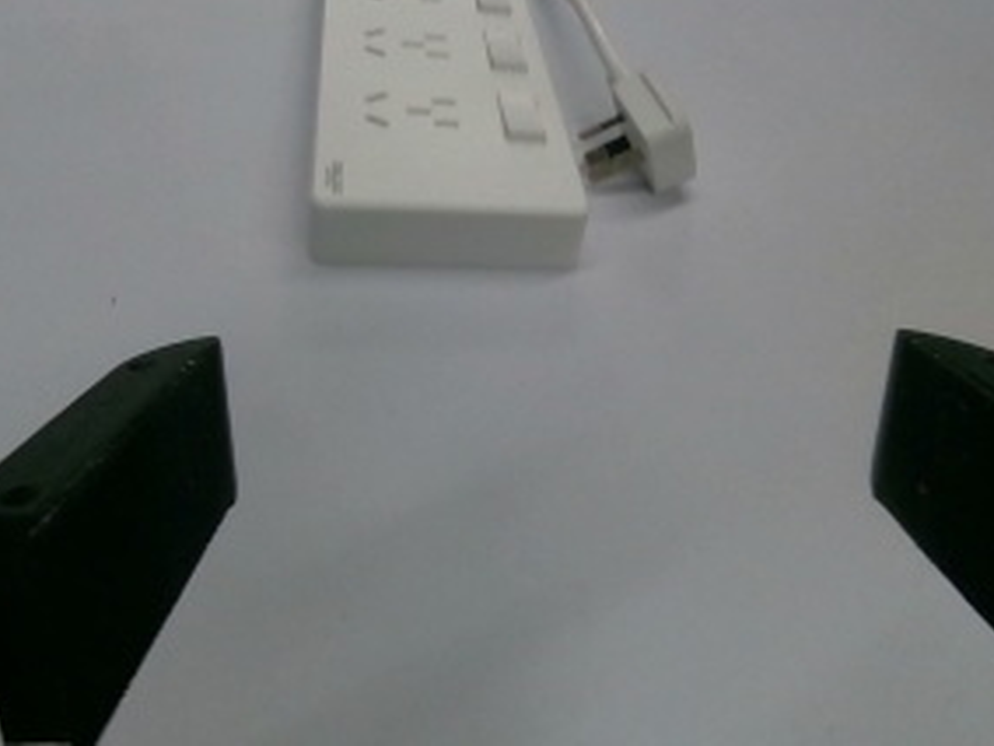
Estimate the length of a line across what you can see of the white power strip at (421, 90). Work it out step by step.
Physical span ~ 8.3 cm
Edges: (321, 86), (555, 97)
Apparent span = sqrt((555 - 321)**2 + (97 - 86)**2) = 234 px
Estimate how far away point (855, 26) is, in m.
0.413
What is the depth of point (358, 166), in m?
0.233
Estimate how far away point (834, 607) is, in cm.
18.3
